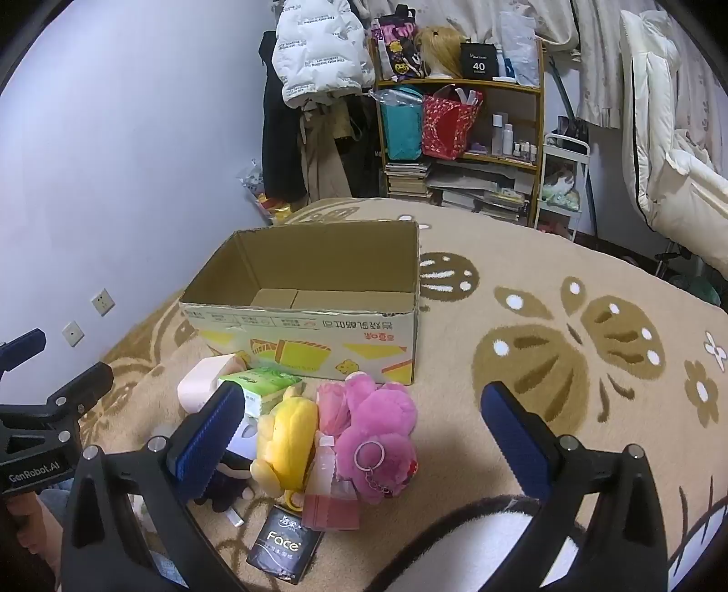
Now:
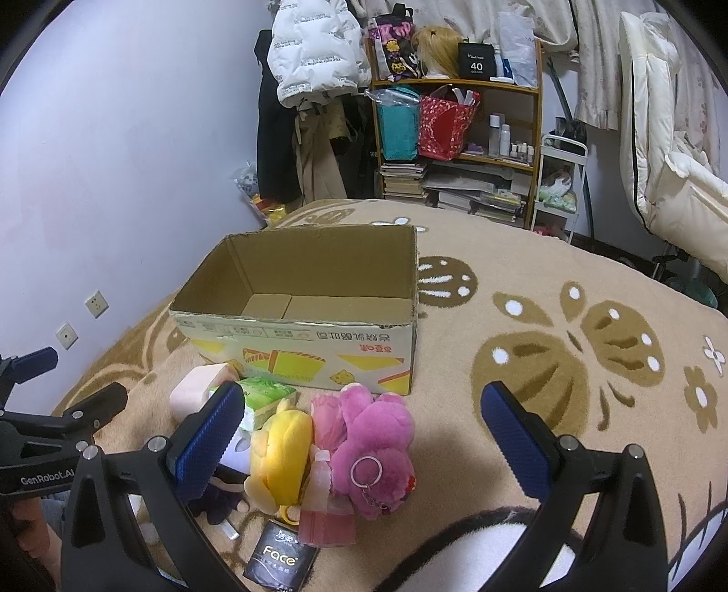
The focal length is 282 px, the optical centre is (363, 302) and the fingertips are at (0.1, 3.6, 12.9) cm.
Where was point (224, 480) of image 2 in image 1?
[230, 466]
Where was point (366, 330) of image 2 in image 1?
[370, 318]
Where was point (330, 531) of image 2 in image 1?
[334, 515]
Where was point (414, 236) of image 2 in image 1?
[416, 231]
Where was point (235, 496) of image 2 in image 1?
[240, 482]
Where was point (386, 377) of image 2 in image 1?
[389, 366]
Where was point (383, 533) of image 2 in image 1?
[386, 519]
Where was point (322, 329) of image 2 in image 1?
[328, 318]
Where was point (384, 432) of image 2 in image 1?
[387, 418]
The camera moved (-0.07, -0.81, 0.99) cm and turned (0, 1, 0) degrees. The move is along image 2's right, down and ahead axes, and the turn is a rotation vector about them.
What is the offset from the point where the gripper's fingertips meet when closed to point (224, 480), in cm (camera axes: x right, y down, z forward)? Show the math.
Match in image 1: (230, 466)
Lens distortion: too large to triangulate
Depth by eye ≈ 18.8 cm
Right of the camera ≈ -12.3 cm
Down from the camera ≈ 15.6 cm
Offset = (right, down, depth) - fingertips = (-12.3, 15.6, 18.8) - (0.1, 3.6, 12.9) = (-12.4, 12.0, 5.9) cm
Between the fingers? no
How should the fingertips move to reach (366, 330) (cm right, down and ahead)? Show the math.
Match in image 1: (370, 318)
Lens distortion: small
Corrected for the turn = (370, 318) rotated by (0, -1, 0) degrees = (365, 318)
Parallax in y = 318 - 330 = -12 px
Pixels from centre = 318 - 302 = 16 px
Depth = (focal length · move down - pixels from centre · move ahead) / parallax = (282 · (-0.81) - 16 · 0.99) / (-12) = (-228.42 - 15.84) / (-12) = -244.26 / (-12) = 20.4 cm
Right of the camera = (x - centre x) · depth / focal length = (366 - 363) · 20.4 / 282 = 0.2 cm
Down from the camera = (y - centre y) · depth / focal length = (330 - 302) · 20.4 / 282 = 2.0 cm
Offset = (right, down, depth) - fingertips = (0.2, 2.0, 20.4) - (0.1, 3.6, 12.9) = (0.1, -1.6, 7.5) cm
Between the fingers? no
